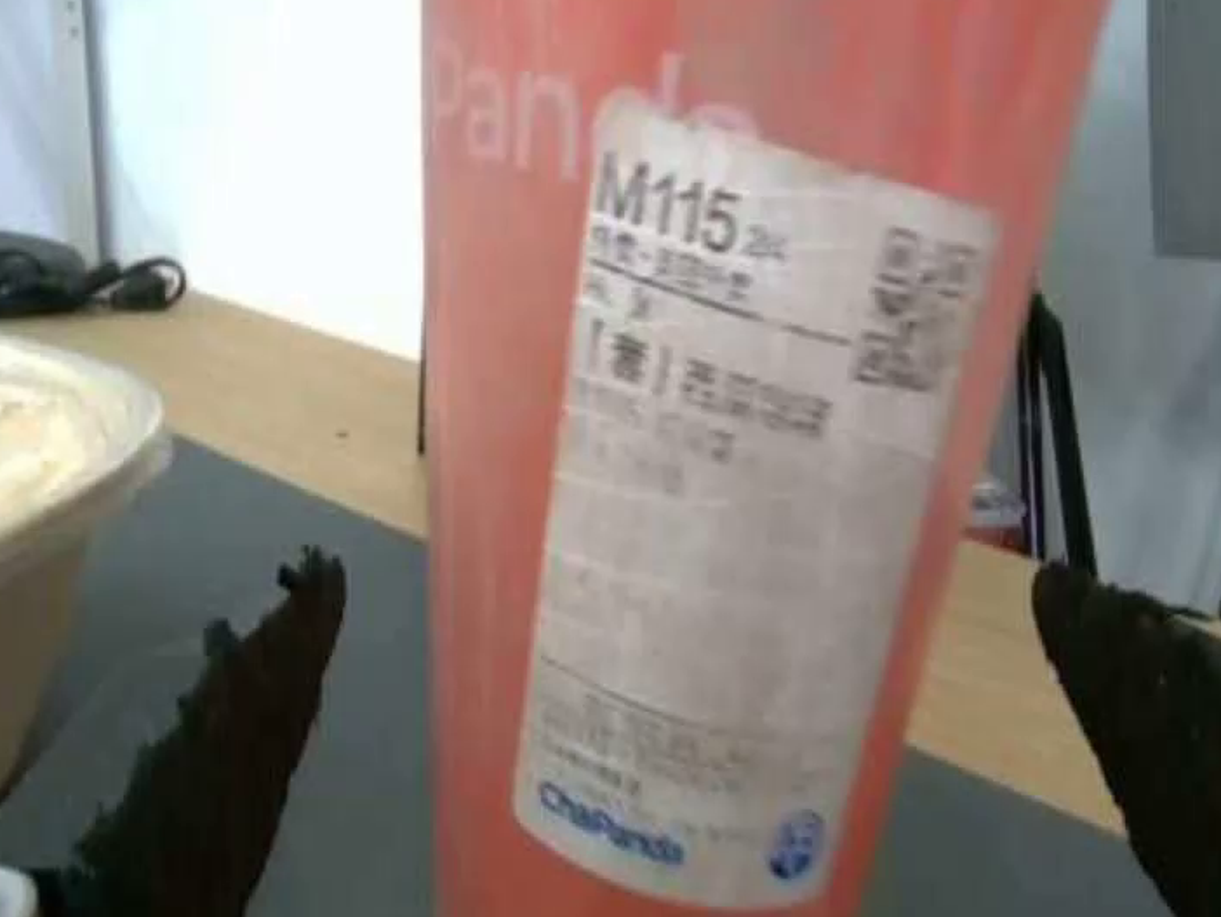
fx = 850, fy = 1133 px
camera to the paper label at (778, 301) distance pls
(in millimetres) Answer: The camera is 72 mm from the paper label at (778, 301).
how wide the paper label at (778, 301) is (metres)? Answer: Something like 0.035 m.
